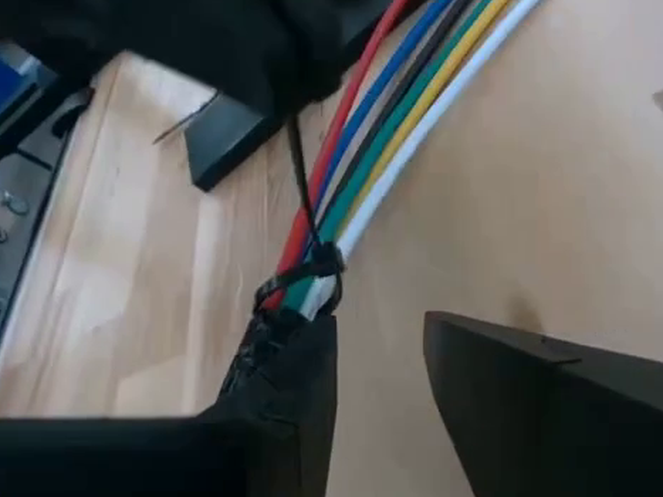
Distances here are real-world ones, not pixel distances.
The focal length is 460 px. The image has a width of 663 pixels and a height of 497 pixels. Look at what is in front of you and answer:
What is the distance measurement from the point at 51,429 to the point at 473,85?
15.5 centimetres

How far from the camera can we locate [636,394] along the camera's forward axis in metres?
0.048

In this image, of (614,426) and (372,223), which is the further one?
(372,223)

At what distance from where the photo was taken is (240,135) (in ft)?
0.731

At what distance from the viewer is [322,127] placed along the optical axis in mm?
205

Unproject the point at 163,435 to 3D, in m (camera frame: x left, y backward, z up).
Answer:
(0.013, -0.036, -0.015)

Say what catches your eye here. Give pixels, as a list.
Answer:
- thin dark ziptie [301,186]

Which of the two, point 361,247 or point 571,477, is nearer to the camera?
point 571,477

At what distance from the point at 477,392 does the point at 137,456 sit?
0.191 feet

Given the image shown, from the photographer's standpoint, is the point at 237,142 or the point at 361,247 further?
the point at 237,142

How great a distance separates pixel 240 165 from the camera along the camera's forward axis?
0.233 m

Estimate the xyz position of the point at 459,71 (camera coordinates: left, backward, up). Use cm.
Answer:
(-4.5, -16.1, 6.2)

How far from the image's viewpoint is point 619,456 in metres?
0.049

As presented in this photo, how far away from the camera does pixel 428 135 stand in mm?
159

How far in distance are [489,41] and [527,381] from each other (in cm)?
13.0

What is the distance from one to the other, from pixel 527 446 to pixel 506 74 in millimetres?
123

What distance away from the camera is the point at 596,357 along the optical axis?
0.061 metres

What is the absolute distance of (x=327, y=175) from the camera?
173 mm
